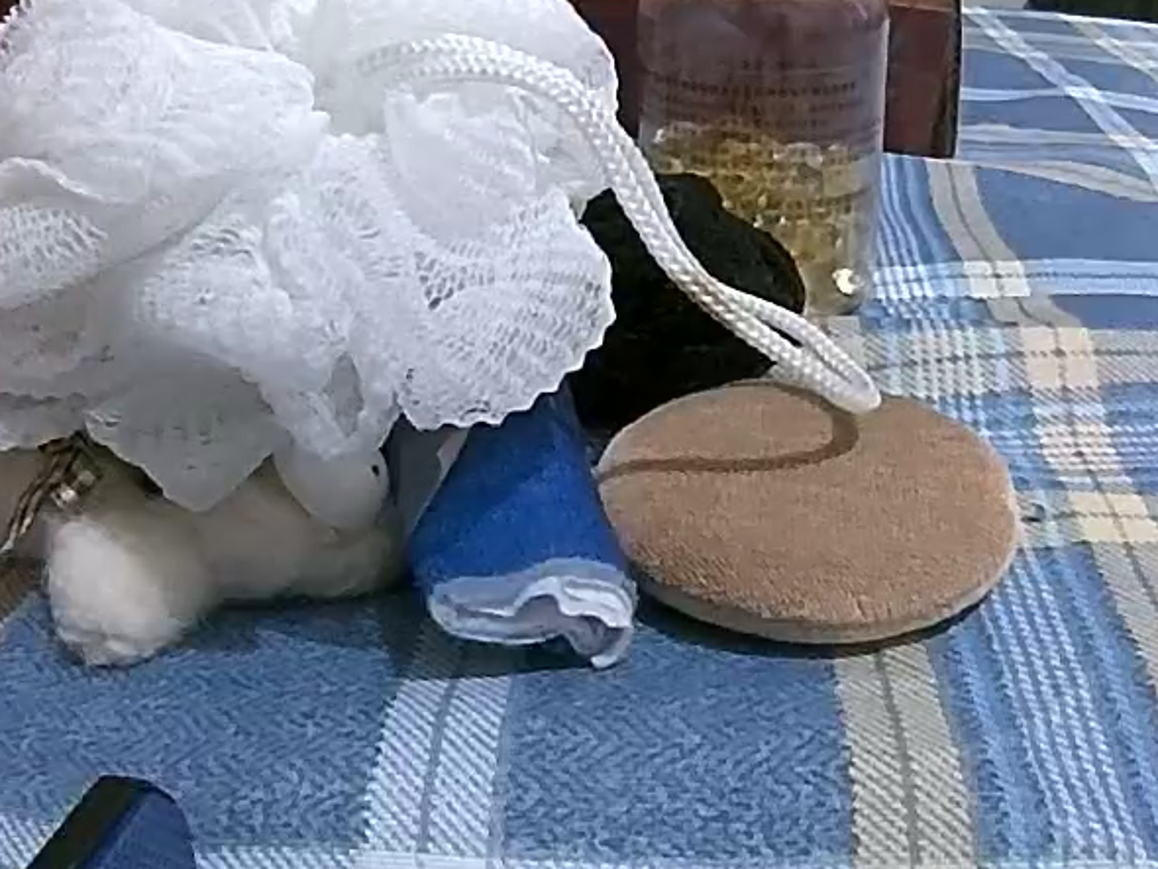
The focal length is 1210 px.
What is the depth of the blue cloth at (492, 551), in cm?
13.8
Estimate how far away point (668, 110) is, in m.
0.204
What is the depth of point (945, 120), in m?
0.286
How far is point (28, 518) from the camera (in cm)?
13.8
